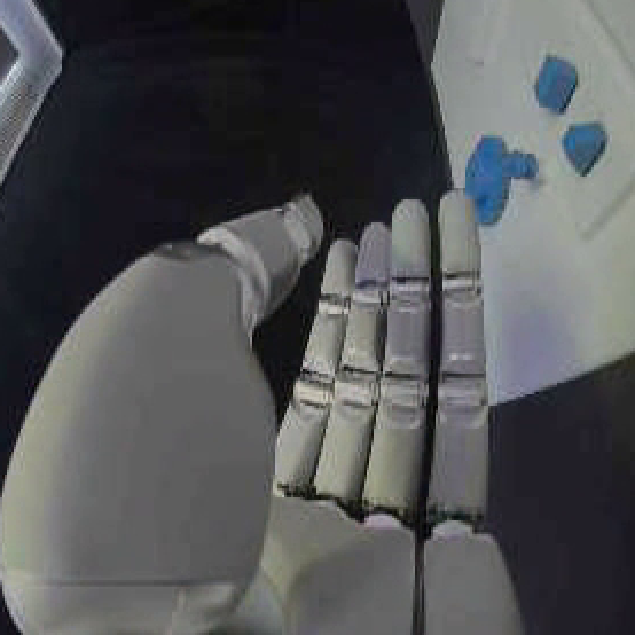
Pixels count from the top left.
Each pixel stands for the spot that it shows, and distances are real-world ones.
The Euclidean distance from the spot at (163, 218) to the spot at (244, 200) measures 229 millimeters.
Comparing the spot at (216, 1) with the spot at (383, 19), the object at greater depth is the spot at (216, 1).
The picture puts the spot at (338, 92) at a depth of 825 millimeters.
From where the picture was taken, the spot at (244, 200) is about 753 millimeters away.
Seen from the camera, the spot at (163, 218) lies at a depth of 759 millimeters.
